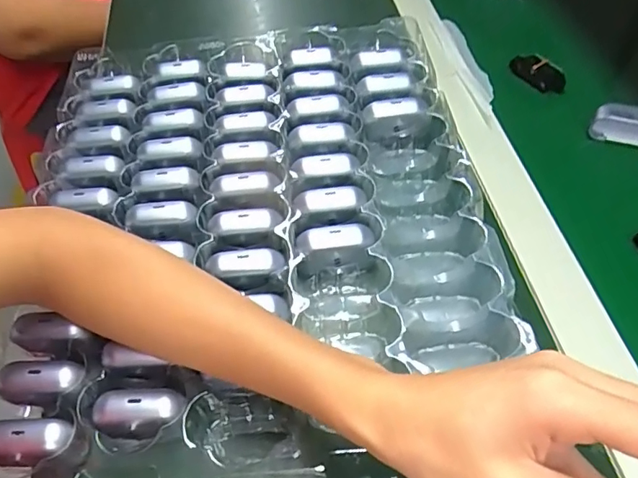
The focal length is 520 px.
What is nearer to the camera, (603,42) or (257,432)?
(257,432)

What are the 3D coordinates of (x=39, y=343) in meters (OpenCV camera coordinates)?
(-0.192, 0.071, 0.340)

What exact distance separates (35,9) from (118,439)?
2.286ft

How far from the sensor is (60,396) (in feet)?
1.020

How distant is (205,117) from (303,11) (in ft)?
0.991

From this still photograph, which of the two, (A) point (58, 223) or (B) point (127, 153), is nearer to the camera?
(A) point (58, 223)

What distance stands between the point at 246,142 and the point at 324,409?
0.273 metres

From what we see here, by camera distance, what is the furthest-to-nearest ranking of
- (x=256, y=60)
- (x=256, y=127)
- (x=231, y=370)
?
(x=256, y=60)
(x=256, y=127)
(x=231, y=370)

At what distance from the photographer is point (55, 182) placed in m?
0.433

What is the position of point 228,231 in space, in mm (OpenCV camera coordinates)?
(-69, -6, 397)

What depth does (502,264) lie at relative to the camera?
1.168ft

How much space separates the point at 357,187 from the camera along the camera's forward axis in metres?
0.422

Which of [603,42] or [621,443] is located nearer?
[621,443]

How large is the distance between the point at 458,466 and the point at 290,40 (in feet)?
1.475

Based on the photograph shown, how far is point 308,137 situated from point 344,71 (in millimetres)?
97

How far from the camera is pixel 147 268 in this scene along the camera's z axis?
0.296 meters

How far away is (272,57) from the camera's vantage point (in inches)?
20.76

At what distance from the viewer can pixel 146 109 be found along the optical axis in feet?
1.602

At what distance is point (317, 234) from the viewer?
0.388 metres

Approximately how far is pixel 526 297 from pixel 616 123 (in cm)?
23.0

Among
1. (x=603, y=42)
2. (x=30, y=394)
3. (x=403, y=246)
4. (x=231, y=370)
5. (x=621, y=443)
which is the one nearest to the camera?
(x=621, y=443)

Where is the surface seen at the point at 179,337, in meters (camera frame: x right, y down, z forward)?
(-0.079, 0.056, 0.286)

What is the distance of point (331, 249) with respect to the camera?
384mm
